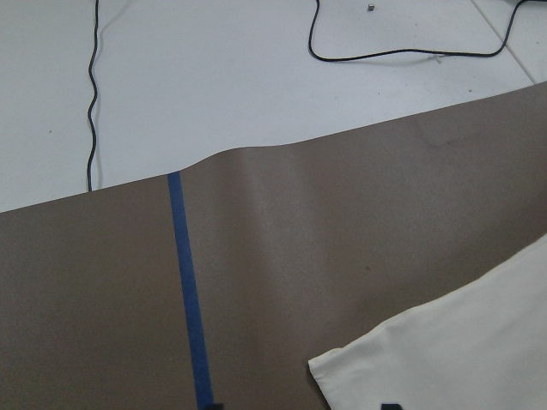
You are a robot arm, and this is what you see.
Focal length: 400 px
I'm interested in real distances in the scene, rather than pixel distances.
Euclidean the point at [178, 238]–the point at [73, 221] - 8.6 cm
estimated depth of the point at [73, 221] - 30.7 cm
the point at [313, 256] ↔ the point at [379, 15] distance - 41.4 cm
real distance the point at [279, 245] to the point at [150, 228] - 9.8 cm
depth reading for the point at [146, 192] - 31.4 cm
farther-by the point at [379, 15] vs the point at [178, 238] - 25.3 cm
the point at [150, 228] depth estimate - 29.9 cm
